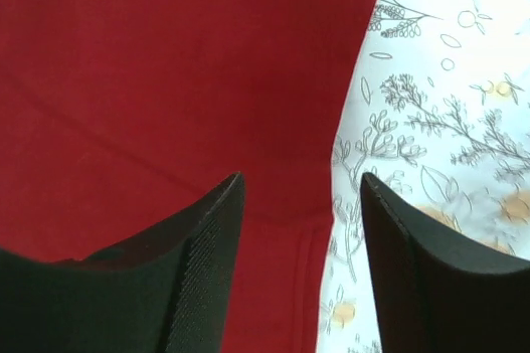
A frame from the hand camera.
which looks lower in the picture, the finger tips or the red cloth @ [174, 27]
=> In the picture, the finger tips appear lower than the red cloth @ [174, 27].
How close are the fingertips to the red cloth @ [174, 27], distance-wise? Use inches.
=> Around 4.0 in, I'd say.
